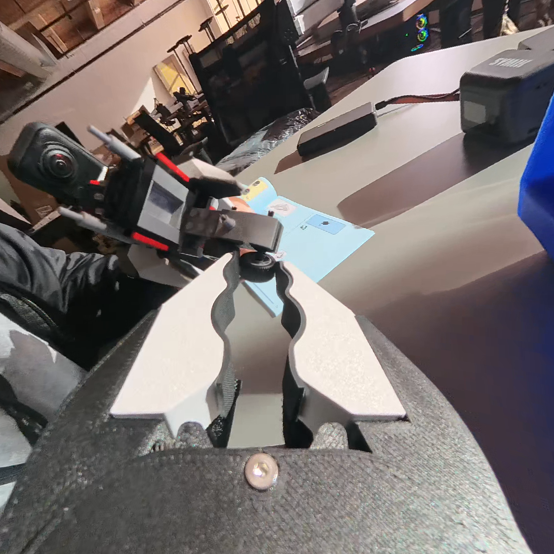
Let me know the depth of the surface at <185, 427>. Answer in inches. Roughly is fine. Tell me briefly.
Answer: The surface at <185, 427> is at a depth of 2 inches.
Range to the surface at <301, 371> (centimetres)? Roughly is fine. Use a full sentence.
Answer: From where the picture was taken, the surface at <301, 371> is about 7 centimetres away.
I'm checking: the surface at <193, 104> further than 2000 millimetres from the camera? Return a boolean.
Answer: true
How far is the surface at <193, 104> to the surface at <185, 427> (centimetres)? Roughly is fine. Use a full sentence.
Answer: The vector from the surface at <193, 104> to the surface at <185, 427> has a length of 450 centimetres.
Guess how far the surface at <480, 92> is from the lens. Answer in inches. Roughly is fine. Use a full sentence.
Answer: Seen from the camera, the surface at <480, 92> lies at a depth of 11 inches.
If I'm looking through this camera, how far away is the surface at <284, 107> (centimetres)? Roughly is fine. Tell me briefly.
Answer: The surface at <284, 107> is at a depth of 126 centimetres.
